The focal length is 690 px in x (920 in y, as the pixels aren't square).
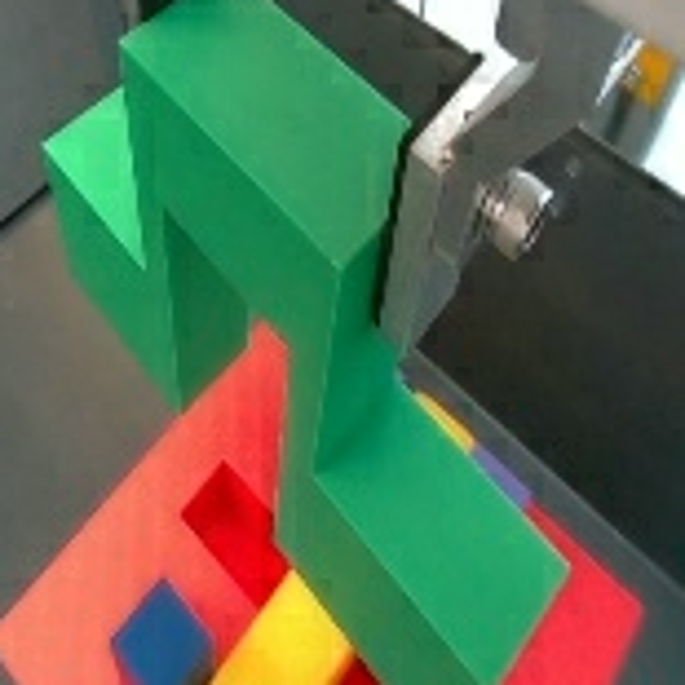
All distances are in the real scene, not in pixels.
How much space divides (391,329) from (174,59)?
6.0 cm

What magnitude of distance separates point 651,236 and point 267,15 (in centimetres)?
28.6

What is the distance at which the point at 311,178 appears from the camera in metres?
0.124

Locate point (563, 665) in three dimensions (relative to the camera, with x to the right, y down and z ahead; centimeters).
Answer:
(10.5, 11.6, 34.7)

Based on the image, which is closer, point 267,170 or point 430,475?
point 267,170

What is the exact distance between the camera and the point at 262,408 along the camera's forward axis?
0.388m

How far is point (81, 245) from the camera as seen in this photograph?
0.208 metres

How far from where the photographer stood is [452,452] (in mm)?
168

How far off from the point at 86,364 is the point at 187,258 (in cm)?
30.7

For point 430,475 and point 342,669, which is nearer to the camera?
point 430,475

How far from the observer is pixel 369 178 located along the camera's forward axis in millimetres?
125

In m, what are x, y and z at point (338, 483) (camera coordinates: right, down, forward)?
(-0.001, 0.024, 0.158)

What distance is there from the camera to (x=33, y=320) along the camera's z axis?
45.9cm

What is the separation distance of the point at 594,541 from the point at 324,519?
0.325 meters

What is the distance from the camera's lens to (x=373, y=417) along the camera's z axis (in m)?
0.168

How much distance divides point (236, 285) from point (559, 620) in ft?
0.894

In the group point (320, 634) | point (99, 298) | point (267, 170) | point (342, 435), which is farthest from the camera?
point (320, 634)

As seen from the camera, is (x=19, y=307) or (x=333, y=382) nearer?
(x=333, y=382)

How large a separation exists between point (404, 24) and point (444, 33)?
1.00 inches

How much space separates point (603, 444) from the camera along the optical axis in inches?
17.03

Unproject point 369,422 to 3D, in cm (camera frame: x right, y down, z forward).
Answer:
(0.6, 1.4, 16.7)

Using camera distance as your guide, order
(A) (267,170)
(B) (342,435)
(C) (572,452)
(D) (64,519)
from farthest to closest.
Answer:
(C) (572,452) > (D) (64,519) > (B) (342,435) > (A) (267,170)

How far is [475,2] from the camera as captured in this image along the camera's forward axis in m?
0.480
